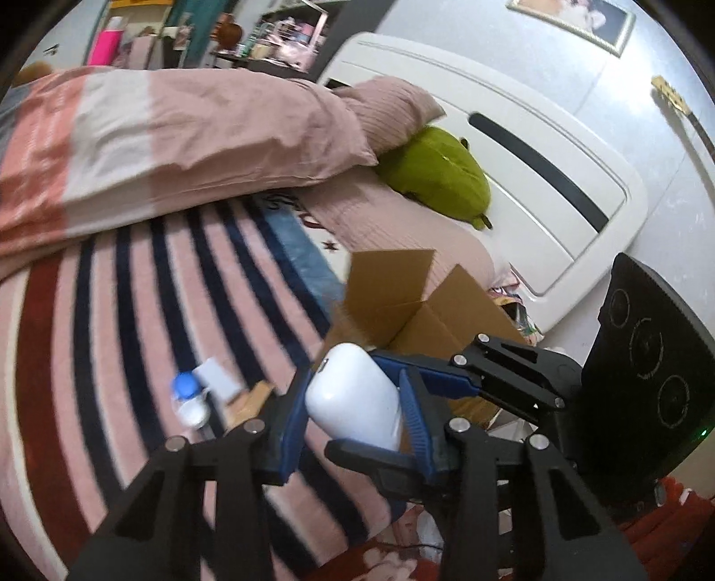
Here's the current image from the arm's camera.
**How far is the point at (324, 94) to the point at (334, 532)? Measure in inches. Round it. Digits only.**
28

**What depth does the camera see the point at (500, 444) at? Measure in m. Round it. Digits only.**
0.07

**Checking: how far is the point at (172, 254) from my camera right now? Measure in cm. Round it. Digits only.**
36

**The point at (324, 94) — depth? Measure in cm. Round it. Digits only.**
46

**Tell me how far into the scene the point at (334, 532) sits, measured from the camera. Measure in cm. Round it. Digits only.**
21

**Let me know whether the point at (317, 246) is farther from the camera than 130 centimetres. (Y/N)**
N

